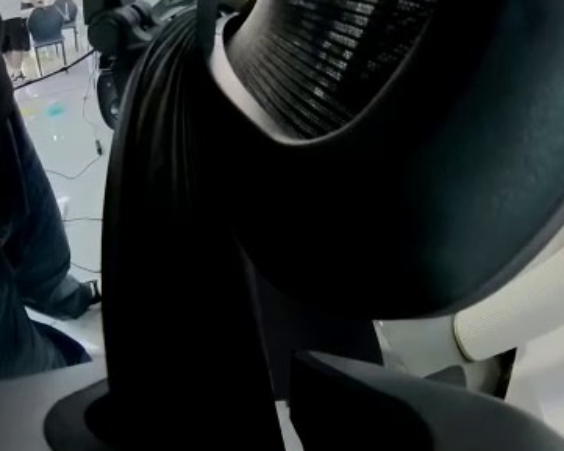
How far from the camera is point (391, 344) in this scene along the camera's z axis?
0.944 m

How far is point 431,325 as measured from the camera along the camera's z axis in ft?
3.543

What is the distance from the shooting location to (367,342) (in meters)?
0.662

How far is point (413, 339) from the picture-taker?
0.994 metres

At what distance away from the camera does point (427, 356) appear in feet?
3.135

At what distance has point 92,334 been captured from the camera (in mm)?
746
